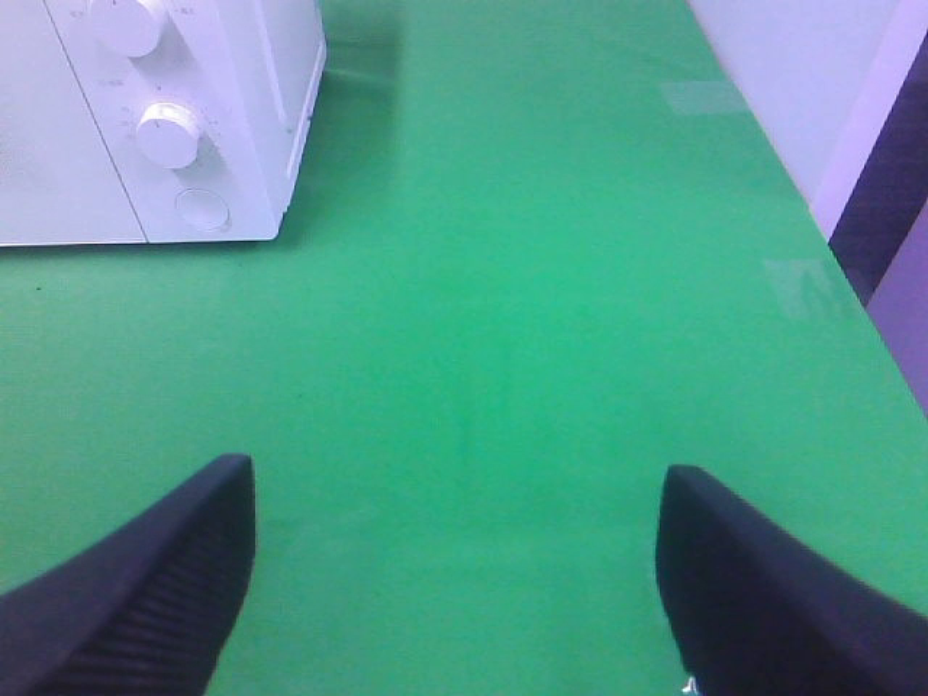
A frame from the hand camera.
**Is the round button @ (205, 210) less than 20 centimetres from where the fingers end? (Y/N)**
N.

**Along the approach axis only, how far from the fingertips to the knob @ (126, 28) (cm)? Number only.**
31.6

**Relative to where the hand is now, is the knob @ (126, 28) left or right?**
left

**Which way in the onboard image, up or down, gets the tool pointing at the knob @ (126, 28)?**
up

